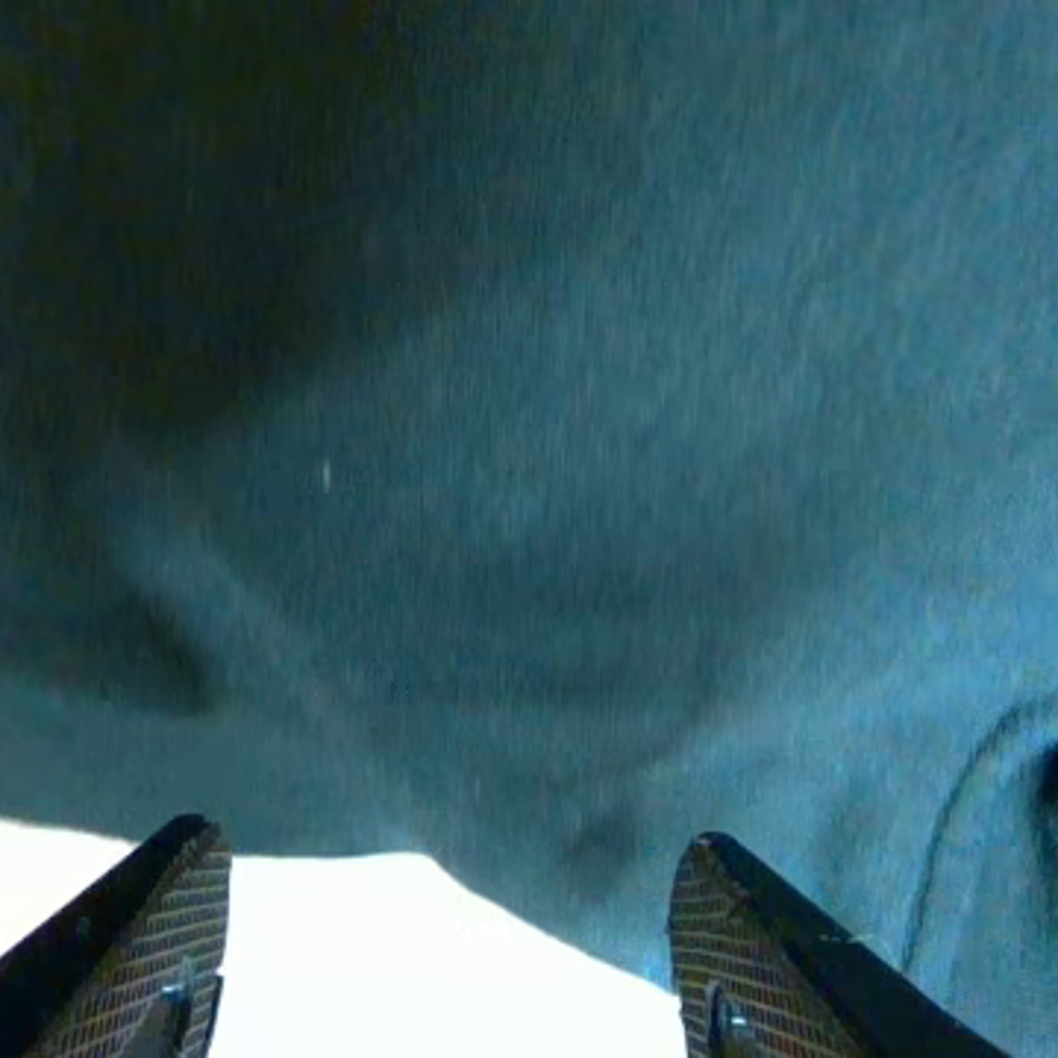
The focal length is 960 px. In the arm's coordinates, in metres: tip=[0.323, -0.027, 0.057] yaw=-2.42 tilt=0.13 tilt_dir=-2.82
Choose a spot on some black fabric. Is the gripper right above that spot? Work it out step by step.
Black fabric: at (524, 439)
Going straight down, the gripper lands at: (409, 575)
Offset right in the image ≈ 0.016 m
Offset up in the image ≈ 0.023 m
Image right, in the arm's axes = (cos(yaw), sin(yaw)) = (cos(-2.42), sin(-2.42)) = (-0.751, -0.661)
Image up, in the arm's axes = (-sin(yaw), cos(yaw)) = (0.661, -0.751)
Move = offset right × image right + offset up × image up = 0.016 × (-0.751, -0.661) + 0.023 × (0.661, -0.751) = (0.003, -0.028) m
New position = tip + move = (0.323, -0.027) + (0.003, -0.028) = (0.326, -0.055) m
Distance to move = √(0.003² + (-0.028)²) = 0.028 m
Lined up (within 0.02 m)? 0.028 ≥ 0.02, so no
